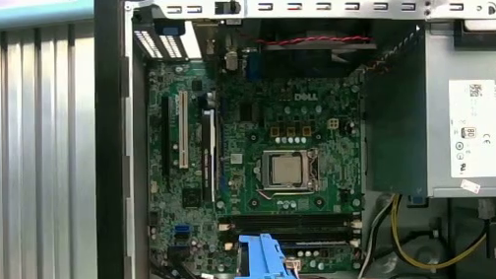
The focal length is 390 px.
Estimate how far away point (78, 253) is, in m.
0.459
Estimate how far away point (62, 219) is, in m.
0.459
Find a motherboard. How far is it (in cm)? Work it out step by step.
Pixel: (255, 156)
Opposite edges: (149, 167), (360, 167)
Span in pixels = 360 - 149 = 211 px
Physical span: about 24.2 cm
Distance from the camera = focal length * physical span / span in pixels = 390 * 24.2 / 211 = 44.7 cm
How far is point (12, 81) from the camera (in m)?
0.458
